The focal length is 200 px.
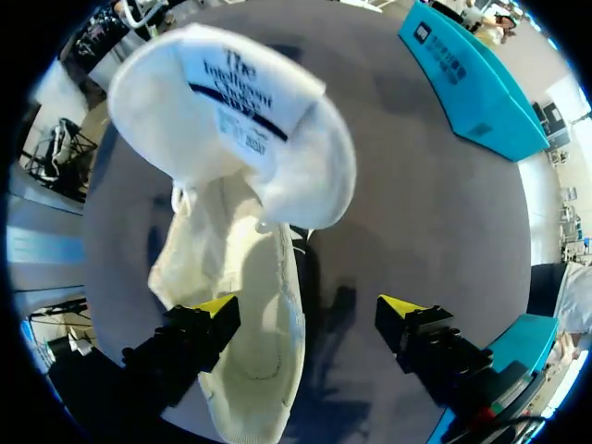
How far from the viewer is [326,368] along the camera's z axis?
17.7cm

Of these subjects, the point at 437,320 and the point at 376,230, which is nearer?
the point at 437,320

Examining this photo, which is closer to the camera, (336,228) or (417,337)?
(417,337)

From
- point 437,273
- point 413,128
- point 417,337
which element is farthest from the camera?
point 413,128

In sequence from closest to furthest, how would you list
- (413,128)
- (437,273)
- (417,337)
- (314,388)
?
(417,337), (314,388), (437,273), (413,128)

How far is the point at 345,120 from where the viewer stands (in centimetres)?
21.4

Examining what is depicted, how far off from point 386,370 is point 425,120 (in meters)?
0.361

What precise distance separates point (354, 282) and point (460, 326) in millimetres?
205

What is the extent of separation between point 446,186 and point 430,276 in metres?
0.127

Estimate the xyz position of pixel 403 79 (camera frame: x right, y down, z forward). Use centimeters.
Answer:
(17.0, -26.5, 24.2)

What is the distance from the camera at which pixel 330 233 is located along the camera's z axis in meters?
0.195

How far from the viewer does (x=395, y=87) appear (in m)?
0.235

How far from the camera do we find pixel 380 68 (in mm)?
239

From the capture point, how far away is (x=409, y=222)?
0.206m

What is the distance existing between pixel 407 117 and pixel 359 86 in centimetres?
8.4

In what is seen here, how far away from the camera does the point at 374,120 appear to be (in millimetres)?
219

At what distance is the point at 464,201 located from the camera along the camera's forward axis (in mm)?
222

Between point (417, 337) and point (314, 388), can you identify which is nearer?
point (417, 337)

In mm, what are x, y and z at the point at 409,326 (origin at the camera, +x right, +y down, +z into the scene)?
(43, 43, 68)

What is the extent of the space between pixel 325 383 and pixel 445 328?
184mm

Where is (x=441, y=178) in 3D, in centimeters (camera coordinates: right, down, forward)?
(18.5, -6.8, 22.0)

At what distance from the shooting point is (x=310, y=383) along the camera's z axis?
17.3cm

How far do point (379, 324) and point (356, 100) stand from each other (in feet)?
0.862
